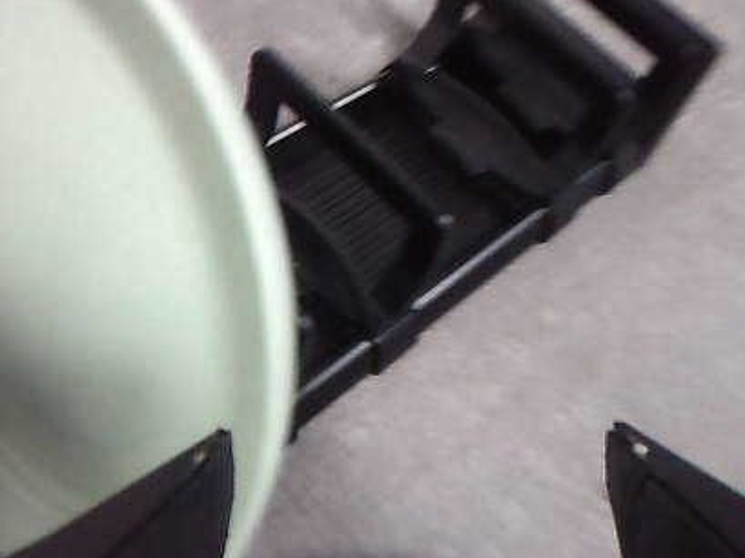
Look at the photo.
gripper has to go left to reach the plate seen at column 62, row 294? (Y/N)

Y

With 0.2 m more along my pointing direction, would I still be short of the plate seen at column 62, row 294? (Y/N)

N

